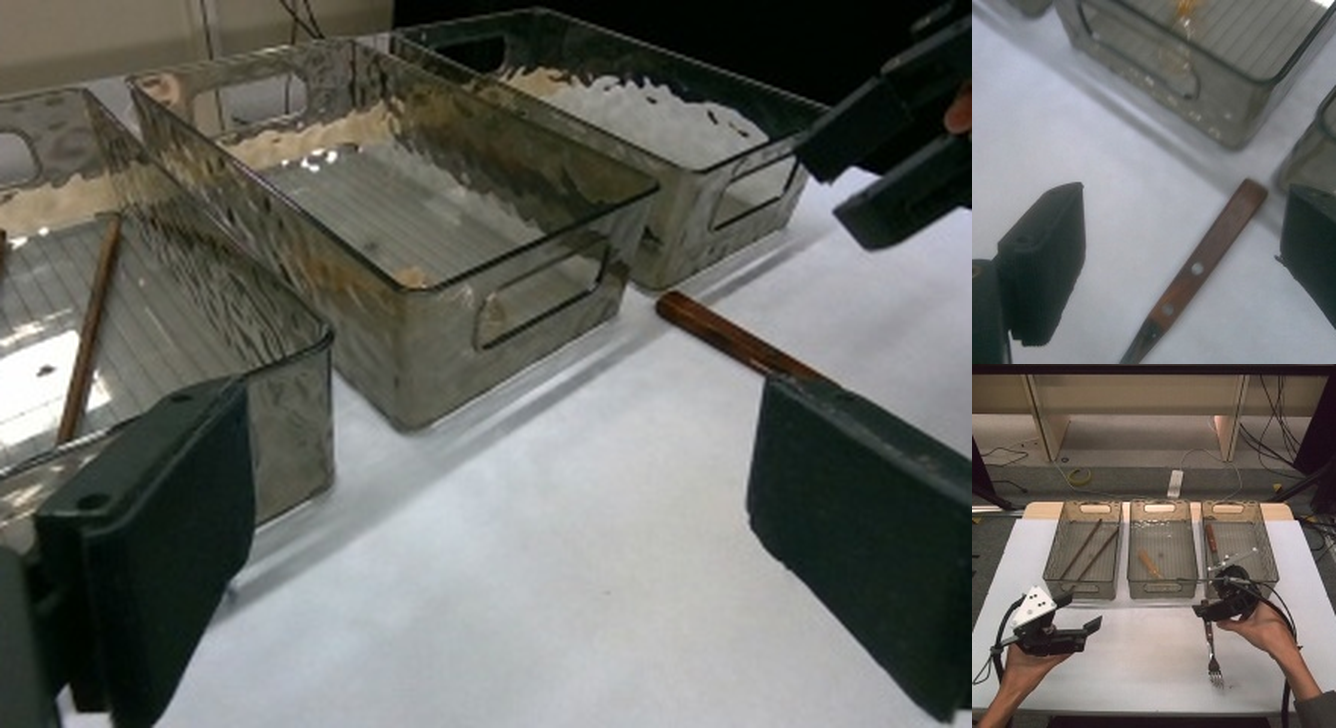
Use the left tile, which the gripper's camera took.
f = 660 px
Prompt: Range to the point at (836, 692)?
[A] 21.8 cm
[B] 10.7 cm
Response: A

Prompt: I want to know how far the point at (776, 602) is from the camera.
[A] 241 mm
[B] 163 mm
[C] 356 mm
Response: A

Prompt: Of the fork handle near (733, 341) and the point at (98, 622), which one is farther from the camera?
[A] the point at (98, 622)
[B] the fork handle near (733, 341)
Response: B

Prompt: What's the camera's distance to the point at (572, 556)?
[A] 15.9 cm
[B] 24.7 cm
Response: B

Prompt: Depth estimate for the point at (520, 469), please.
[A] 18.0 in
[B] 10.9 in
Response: B

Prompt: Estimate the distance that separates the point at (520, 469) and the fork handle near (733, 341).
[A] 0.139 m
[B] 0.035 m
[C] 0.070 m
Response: A

